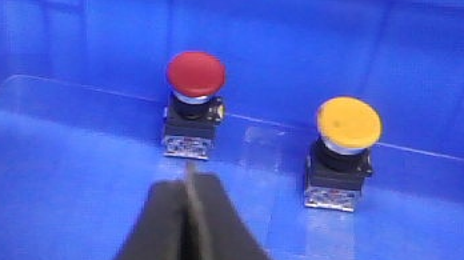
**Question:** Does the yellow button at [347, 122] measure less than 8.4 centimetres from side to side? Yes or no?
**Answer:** Yes

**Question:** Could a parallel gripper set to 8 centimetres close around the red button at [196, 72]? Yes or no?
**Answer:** Yes

